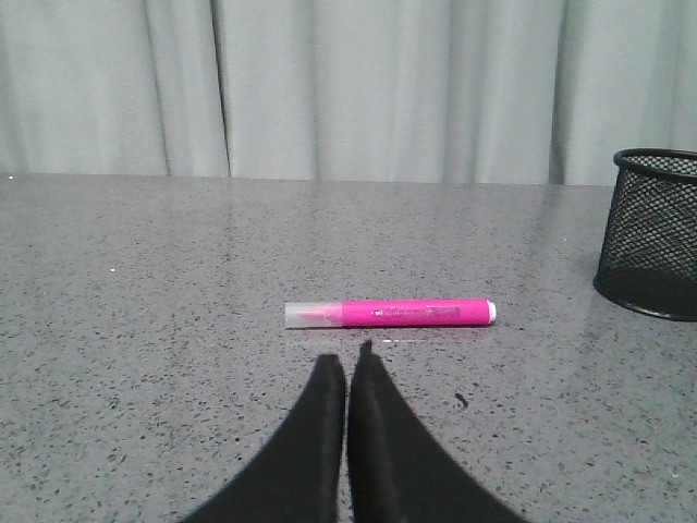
In the real scene, the point at column 265, row 401 and the point at column 286, row 17 are separated by 0.460 m, point to point.
Straight-line distance, the point at column 365, row 438 to the point at column 530, row 280: 0.349 m.
Looking through the camera, the point at column 365, row 438 is about 0.084 m away.
